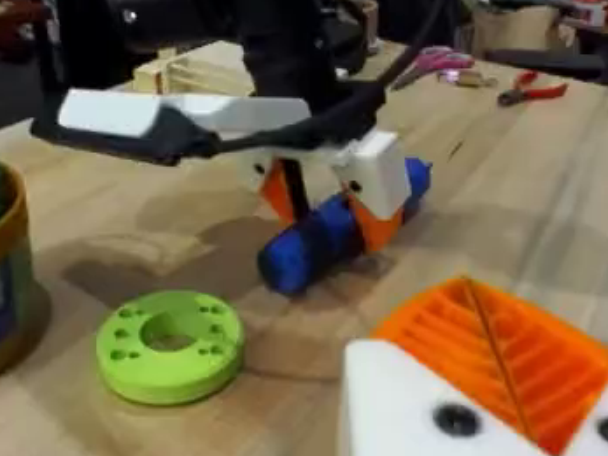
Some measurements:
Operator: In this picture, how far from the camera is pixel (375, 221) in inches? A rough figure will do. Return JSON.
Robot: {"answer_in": 18}
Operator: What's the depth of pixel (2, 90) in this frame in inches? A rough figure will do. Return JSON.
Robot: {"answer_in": 124}
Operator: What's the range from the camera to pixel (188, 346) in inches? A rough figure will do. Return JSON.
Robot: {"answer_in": 16}
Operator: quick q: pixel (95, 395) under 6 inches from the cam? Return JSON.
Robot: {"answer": false}
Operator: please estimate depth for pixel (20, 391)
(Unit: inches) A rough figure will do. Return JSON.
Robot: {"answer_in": 15}
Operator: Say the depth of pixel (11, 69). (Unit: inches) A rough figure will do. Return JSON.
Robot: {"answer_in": 134}
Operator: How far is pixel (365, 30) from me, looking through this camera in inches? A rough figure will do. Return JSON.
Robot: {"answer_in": 35}
